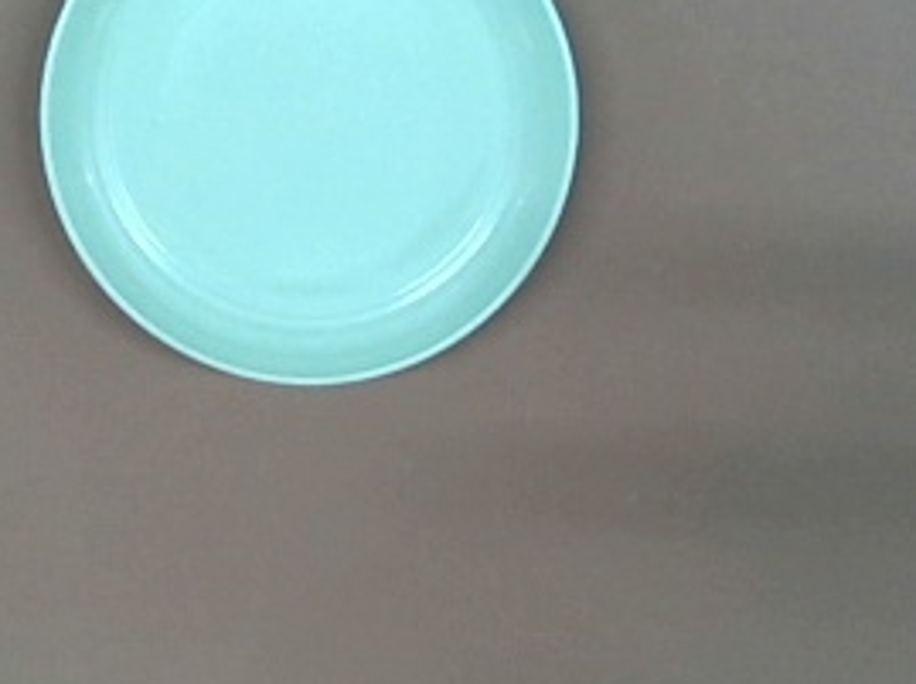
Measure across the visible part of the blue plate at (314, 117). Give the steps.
Physical span ≈ 19.8 cm
Edges: (42, 117), (577, 117)
Span in the image = 577 - 42 = 535 px
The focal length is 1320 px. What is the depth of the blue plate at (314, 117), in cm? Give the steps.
Distance from the camera = focal length · physical span / span in the image = 1320 · 19.8 / 535 = 48.9 cm
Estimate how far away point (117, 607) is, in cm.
57.1
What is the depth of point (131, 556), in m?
0.564
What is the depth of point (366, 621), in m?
0.572
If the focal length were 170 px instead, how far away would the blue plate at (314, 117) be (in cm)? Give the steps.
Distance from the camera = focal length · physical span / span in the image = 170 · 19.8 / 535 = 6.3 cm
